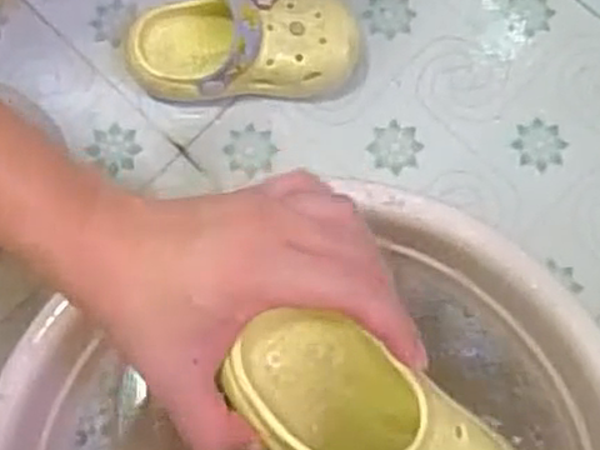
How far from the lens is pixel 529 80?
2.048 feet

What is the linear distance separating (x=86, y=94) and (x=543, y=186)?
348 mm

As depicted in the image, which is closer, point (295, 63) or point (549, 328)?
point (549, 328)

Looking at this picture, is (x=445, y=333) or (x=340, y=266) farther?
(x=445, y=333)

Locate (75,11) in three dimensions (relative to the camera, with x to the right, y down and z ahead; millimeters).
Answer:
(-174, -165, 642)

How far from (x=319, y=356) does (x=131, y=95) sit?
0.322 m

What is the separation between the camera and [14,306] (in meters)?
0.598

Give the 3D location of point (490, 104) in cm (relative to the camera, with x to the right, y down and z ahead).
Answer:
(14.2, -9.0, 62.4)

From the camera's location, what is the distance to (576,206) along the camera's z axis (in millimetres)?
607

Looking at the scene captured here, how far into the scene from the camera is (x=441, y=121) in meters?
0.624

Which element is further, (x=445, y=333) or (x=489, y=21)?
(x=489, y=21)

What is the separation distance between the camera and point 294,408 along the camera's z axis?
0.384m

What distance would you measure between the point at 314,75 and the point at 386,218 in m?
0.173

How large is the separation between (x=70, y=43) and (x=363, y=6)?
22.8 cm

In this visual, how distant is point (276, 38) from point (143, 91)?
0.377 ft

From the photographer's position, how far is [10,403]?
0.446 metres

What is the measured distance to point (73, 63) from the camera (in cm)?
64.1

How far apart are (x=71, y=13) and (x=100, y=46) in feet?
0.115

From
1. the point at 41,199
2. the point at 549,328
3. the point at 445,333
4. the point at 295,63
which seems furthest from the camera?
the point at 295,63

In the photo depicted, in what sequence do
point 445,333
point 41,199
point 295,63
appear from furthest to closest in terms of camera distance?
point 295,63 > point 445,333 > point 41,199

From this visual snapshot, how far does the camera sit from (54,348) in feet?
1.490

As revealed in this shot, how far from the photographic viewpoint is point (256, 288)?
345 millimetres

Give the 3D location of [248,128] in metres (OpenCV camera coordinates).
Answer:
(-0.039, -0.073, 0.630)
